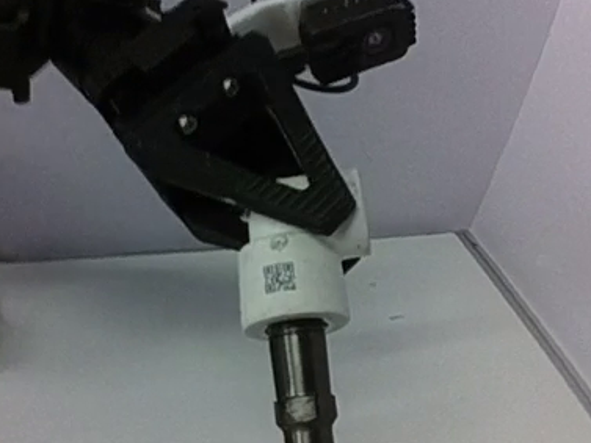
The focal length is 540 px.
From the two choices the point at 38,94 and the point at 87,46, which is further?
the point at 38,94

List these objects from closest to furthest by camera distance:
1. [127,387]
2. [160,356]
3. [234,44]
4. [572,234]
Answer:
1. [234,44]
2. [127,387]
3. [160,356]
4. [572,234]

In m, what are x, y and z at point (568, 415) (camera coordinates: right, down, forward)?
(0.337, 0.239, 0.580)

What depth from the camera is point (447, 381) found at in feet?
1.977

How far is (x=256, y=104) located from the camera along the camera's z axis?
0.199 metres

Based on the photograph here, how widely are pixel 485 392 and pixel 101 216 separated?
0.524m

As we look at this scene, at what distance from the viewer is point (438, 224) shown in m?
0.856

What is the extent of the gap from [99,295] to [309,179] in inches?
19.86

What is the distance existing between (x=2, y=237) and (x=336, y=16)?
58.1 cm

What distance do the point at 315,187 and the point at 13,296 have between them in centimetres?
53.8

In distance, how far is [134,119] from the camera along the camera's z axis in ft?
0.606

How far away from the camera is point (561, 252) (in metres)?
0.706

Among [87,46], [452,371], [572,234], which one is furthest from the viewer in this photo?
[572,234]

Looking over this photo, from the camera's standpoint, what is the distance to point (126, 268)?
660mm

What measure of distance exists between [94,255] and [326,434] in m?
0.608

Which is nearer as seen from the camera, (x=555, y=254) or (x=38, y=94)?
(x=38, y=94)

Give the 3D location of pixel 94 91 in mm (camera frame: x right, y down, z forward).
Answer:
(-74, -48, 187)

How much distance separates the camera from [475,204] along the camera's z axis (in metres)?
0.860

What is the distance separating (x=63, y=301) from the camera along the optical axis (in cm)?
59.5

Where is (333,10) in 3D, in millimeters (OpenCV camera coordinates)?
(17, -96, 234)

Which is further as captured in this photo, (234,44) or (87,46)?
(87,46)

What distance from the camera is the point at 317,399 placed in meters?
0.166

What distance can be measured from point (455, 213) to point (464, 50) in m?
0.280
